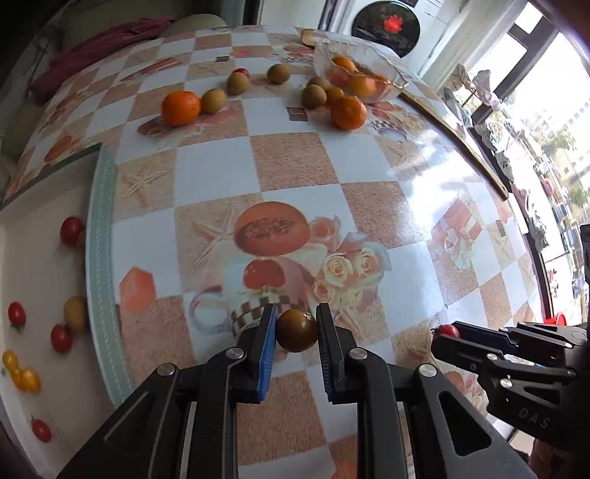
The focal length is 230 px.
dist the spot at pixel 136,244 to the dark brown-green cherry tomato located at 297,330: 12.6 cm
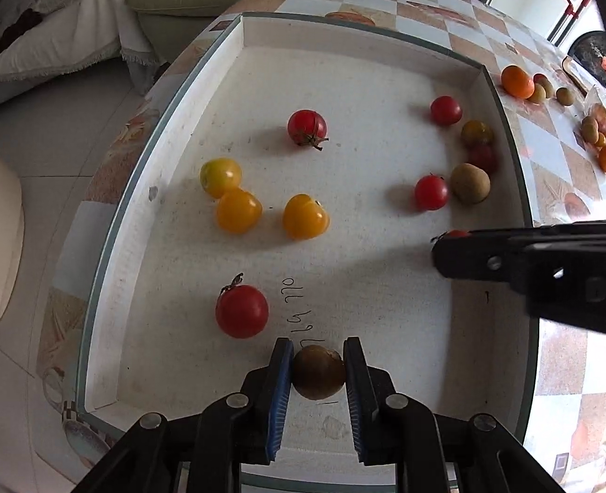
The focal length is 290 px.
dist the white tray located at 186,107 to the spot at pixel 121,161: 6.3 cm
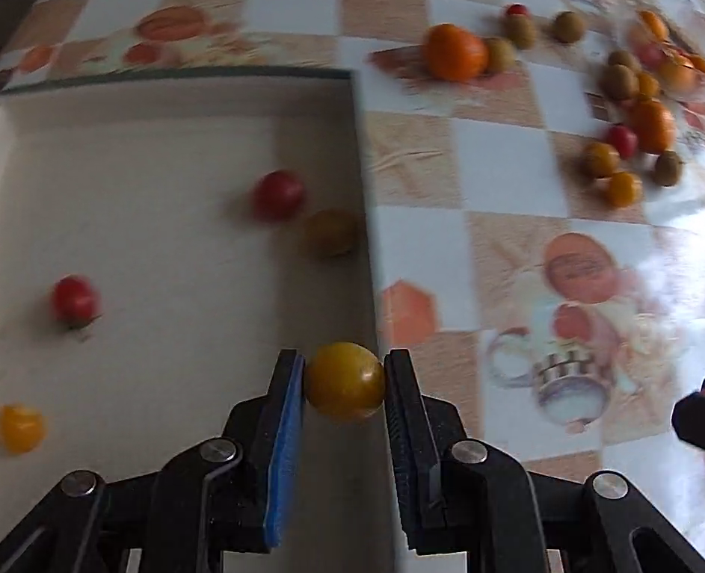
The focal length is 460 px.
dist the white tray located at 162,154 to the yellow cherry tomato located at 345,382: 17.3 cm
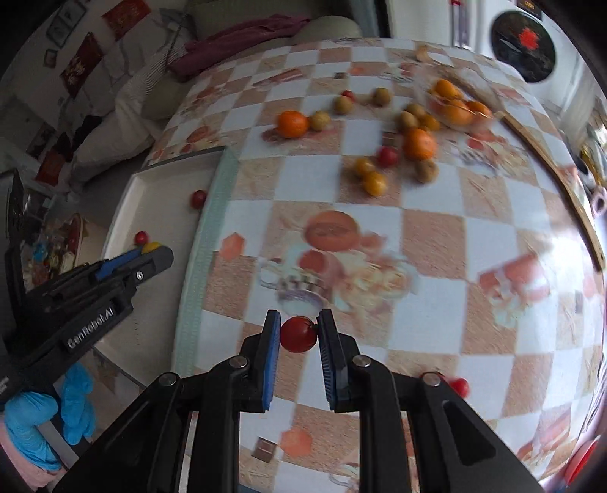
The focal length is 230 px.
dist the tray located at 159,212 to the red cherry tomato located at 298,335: 28.8 cm
